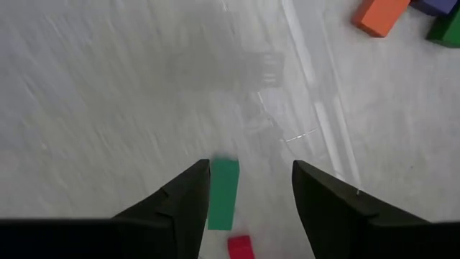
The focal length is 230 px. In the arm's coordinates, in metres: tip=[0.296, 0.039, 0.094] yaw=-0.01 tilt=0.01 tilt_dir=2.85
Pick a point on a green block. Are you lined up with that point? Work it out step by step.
Green block: at (224, 166)
Going straight down, the gripper lands at: (244, 111)
Gap right in the image ≈ -0.018 m
Gap up in the image ≈ -0.047 m
Image right, in the arm's axes = (cos(yaw), sin(yaw)) = (cos(-0.01), sin(-0.01)) = (1.000, -0.010)
Image up, in the arm's axes = (-sin(yaw), cos(yaw)) = (0.010, 1.000)
Move = gap right * image right + gap up * image up = -0.018 * (1.000, -0.010) + (-0.047) * (0.010, 1.000) = (-0.018, -0.047) m
New position = tip + move = (0.296, 0.039) + (-0.018, -0.047) = (0.278, -0.008) m
Distance to move = sqrt((-0.018)^2 + (-0.047)^2) = 0.050 m
Lined up (within 0.02 m)? 0.050 >= 0.02, so no
